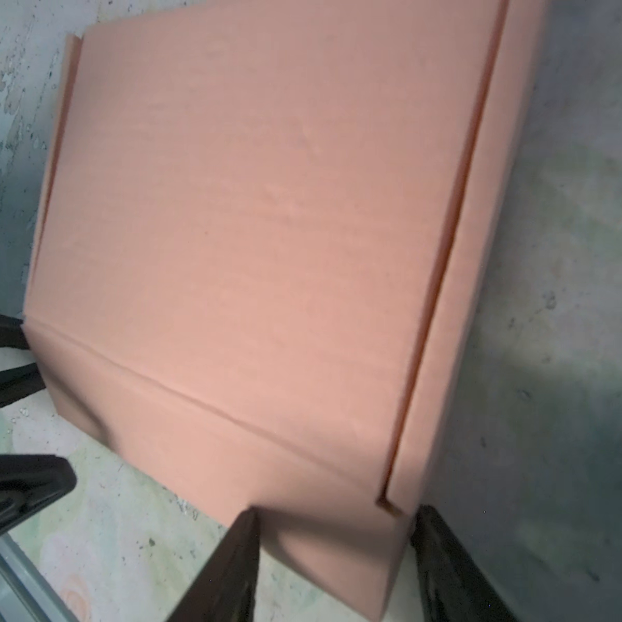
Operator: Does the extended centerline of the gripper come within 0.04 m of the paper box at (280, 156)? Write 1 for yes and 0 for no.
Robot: 0
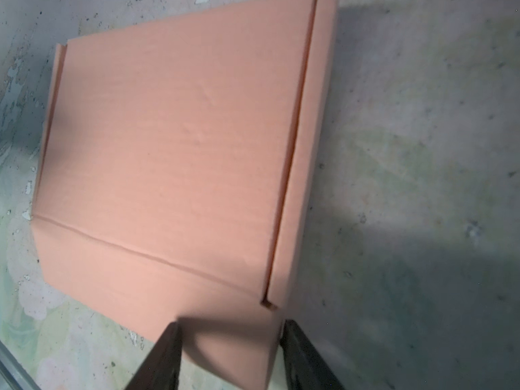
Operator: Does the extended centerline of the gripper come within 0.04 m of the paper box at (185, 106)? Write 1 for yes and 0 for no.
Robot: 0
